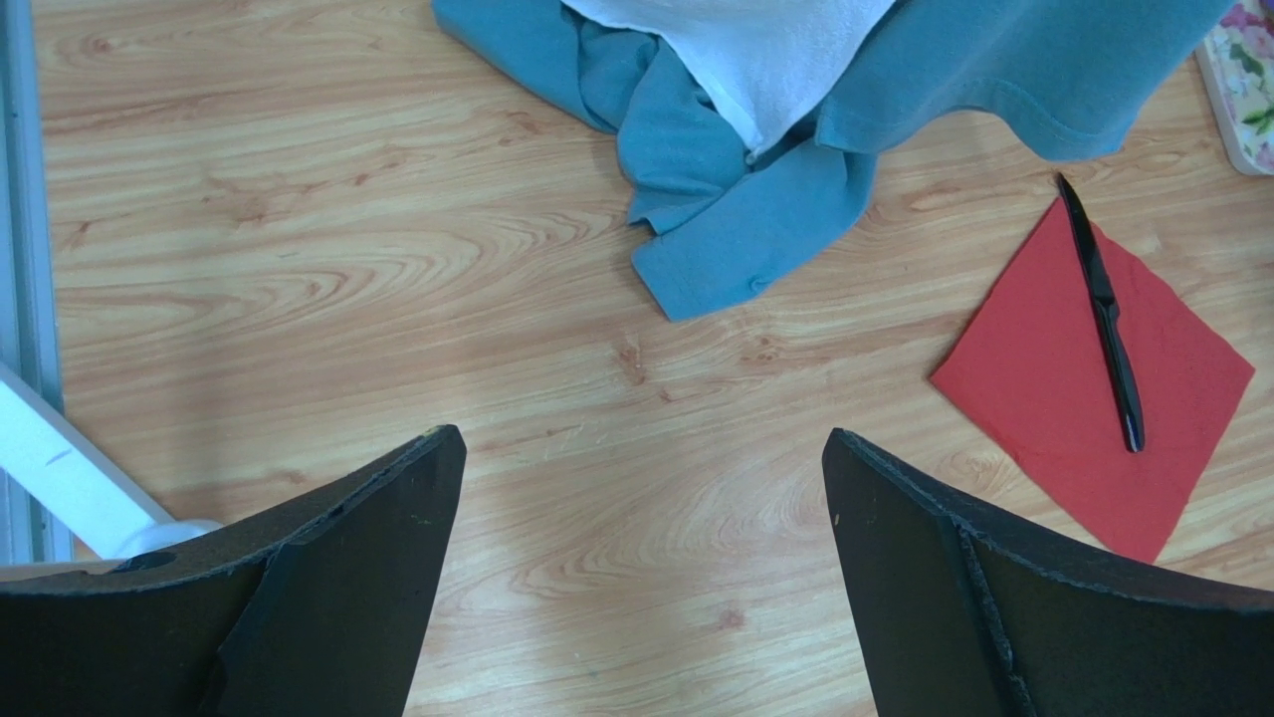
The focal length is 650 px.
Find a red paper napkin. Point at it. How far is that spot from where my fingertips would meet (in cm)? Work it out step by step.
Where the fingertips would meet: pixel (642, 447), depth ≈ 14.9 cm
Red paper napkin: pixel (1023, 376), depth ≈ 45.5 cm
Ahead = object depth - fingertip depth = 45.5 - 14.9 = 30.6 cm
Right of the fingertips ≈ 26.8 cm
Down from the fingertips ≈ -1.0 cm
Total distance = √(ahead² + right² + down²) = √(30.6² + 26.8² + (-1.0)²) = 40.7 cm
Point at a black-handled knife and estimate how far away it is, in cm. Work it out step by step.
Pixel: (1086, 242)
Opposite edges: (1072, 187), (1141, 449)
Size in the image = √((1141 - 1072)² + (449 - 187)²) = 271 px
Physical size ≈ 20.4 cm
Depth = focal length · physical size / size in the image = 650 · 20.4 / 271 = 48.9 cm
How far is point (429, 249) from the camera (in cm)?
41.2
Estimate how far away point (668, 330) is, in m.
0.425
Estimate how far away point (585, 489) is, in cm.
39.6
